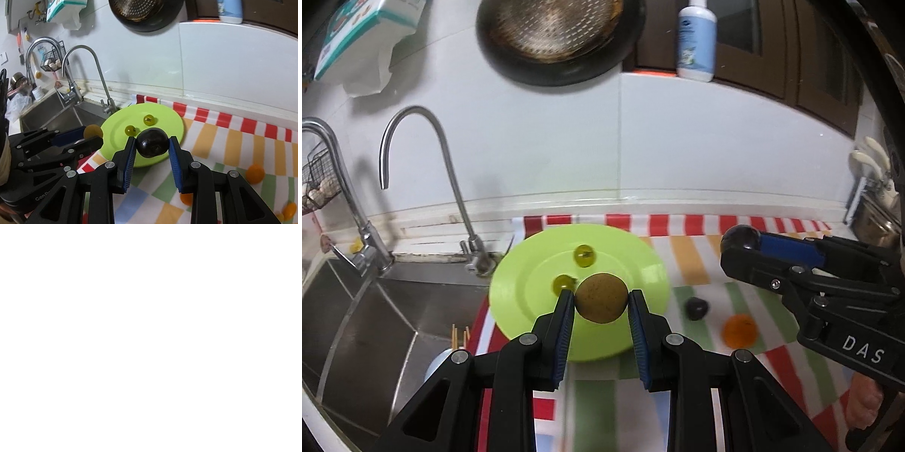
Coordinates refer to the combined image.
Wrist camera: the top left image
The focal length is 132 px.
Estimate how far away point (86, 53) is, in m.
0.51
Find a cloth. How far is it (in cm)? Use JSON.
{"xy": [257, 149], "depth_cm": 22.1}
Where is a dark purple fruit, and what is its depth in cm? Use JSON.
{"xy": [152, 142], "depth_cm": 11.1}
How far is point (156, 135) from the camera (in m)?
0.11
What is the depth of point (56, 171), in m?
0.08
